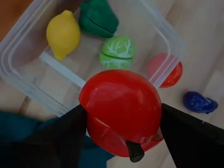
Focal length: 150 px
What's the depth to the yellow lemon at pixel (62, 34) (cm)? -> 18.4
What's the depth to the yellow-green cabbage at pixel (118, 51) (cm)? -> 19.9
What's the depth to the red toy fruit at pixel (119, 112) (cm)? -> 8.3
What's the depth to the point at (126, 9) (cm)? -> 23.7
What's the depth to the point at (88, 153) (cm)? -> 25.1
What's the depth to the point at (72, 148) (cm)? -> 7.5
